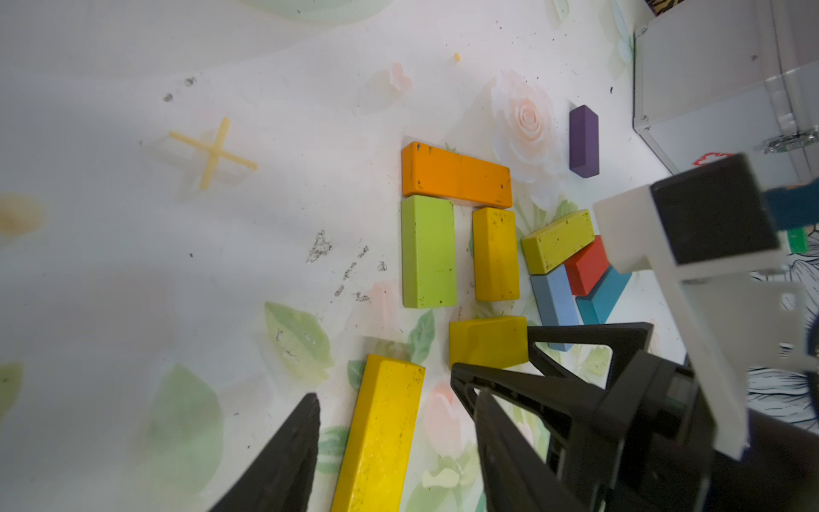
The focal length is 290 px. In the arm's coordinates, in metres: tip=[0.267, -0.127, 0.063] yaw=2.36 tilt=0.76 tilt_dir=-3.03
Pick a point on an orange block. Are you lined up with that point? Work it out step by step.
Orange block: pixel (456, 175)
Going straight down, the gripper lands at: (340, 365)
Gap right in the image ≈ 0.070 m
Gap up in the image ≈ 0.102 m
Image right, in the arm's axes = (cos(yaw), sin(yaw)) = (cos(2.36), sin(2.36)) = (-0.710, 0.704)
Image up, in the arm's axes = (-sin(yaw), cos(yaw)) = (-0.704, -0.710)
Move = gap right × image right + gap up × image up = 0.070 × (-0.710, 0.704) + 0.102 × (-0.704, -0.710) = (-0.122, -0.023) m
Goal = tip + move = (0.267, -0.127) + (-0.122, -0.023) = (0.145, -0.150) m
Length of the move = √((-0.122)² + (-0.023)²) = 0.124 m
Lined up (within 0.02 m)? 0.124 ≥ 0.02, so no
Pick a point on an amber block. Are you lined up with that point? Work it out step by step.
Amber block: pixel (495, 255)
Going straight down, the gripper lands at: (340, 365)
Gap right in the image ≈ 0.103 m
Gap up in the image ≈ 0.055 m
Image right, in the arm's axes = (cos(yaw), sin(yaw)) = (cos(2.36), sin(2.36)) = (-0.710, 0.704)
Image up, in the arm's axes = (-sin(yaw), cos(yaw)) = (-0.704, -0.710)
Move = gap right × image right + gap up × image up = 0.103 × (-0.710, 0.704) + 0.055 × (-0.704, -0.710) = (-0.112, 0.033) m
Goal = tip + move = (0.267, -0.127) + (-0.112, 0.033) = (0.155, -0.094) m
Length of the move = √((-0.112)² + 0.033²) = 0.117 m
Lined up (within 0.02 m)? 0.117 ≥ 0.02, so no
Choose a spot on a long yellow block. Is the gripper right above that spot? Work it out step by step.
Long yellow block: pixel (381, 443)
Going straight down, the gripper lands at: (340, 365)
Gap right in the image ≈ 0.017 m
Gap up in the image ≈ -0.034 m
Image right, in the arm's axes = (cos(yaw), sin(yaw)) = (cos(2.36), sin(2.36)) = (-0.710, 0.704)
Image up, in the arm's axes = (-sin(yaw), cos(yaw)) = (-0.704, -0.710)
Move = gap right × image right + gap up × image up = 0.017 × (-0.710, 0.704) + (-0.034) × (-0.704, -0.710) = (0.012, 0.036) m
Goal = tip + move = (0.267, -0.127) + (0.012, 0.036) = (0.279, -0.091) m
Length of the move = √(0.012² + 0.036²) = 0.038 m
Lined up (within 0.02 m)? 0.038 ≥ 0.02, so no
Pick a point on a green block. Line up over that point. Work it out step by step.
Green block: pixel (428, 252)
Going straight down, the gripper lands at: (340, 365)
Gap right in the image ≈ 0.046 m
Gap up in the image ≈ 0.054 m
Image right, in the arm's axes = (cos(yaw), sin(yaw)) = (cos(2.36), sin(2.36)) = (-0.710, 0.704)
Image up, in the arm's axes = (-sin(yaw), cos(yaw)) = (-0.704, -0.710)
Move = gap right × image right + gap up × image up = 0.046 × (-0.710, 0.704) + 0.054 × (-0.704, -0.710) = (-0.071, -0.006) m
Goal = tip + move = (0.267, -0.127) + (-0.071, -0.006) = (0.196, -0.133) m
Length of the move = √((-0.071)² + (-0.006)²) = 0.071 m
Lined up already (within 0.02 m)? 0.071 ≥ 0.02, so no
